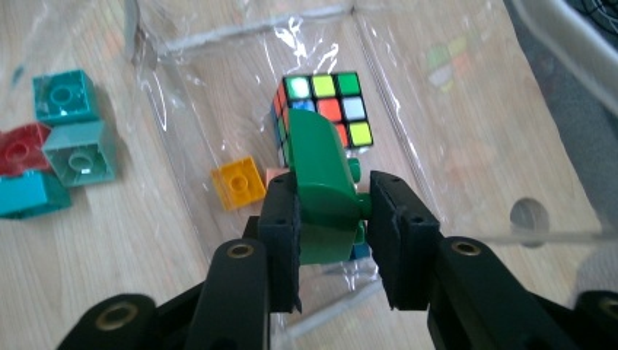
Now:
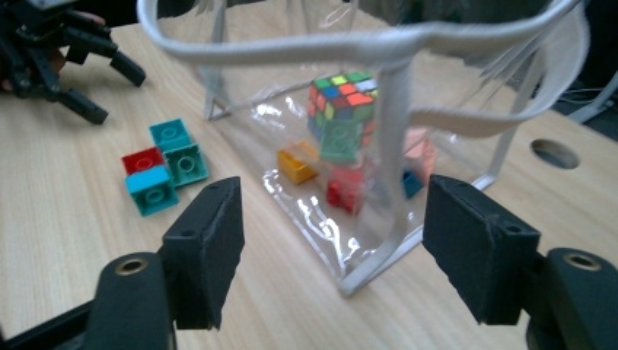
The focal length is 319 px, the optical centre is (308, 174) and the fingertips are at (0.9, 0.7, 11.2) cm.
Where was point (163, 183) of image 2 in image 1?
[38, 205]
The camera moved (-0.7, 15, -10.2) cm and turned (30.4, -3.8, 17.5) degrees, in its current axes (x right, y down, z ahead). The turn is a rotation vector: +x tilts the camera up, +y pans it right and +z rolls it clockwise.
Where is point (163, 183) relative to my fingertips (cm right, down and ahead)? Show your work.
Match in image 1: (38, 205)
Lens distortion: small
Without the rotation = (38, 205) rotated by (-30.4, 3.8, -17.5) degrees = (53, 503)
Disparity in y = 503 - 183 = 320 px
Pixels from centre = 503 - 174 = 329 px
Depth = (focal length * move down - pixels from centre * move ahead) / disparity = (319 * 15 - 329 * (-10.2)) / 320 = (4785 - (-3355.8)) / 320 = 8140.8 / 320 = 25.4 cm
Right of the camera = (x - centre x) * depth / focal length = (163 - 308) * 25.4 / 319 = -11.5 cm
Down from the camera = (y - centre y) * depth / focal length = (183 - 174) * 25.4 / 319 = 0.7 cm
From the fingertips = (right, down, depth) - fingertips = (-11.5, 0.7, 25.4) - (0.9, 0.7, 11.2) = (-12.4, 0.0, 14.2) cm
Between the fingers? no
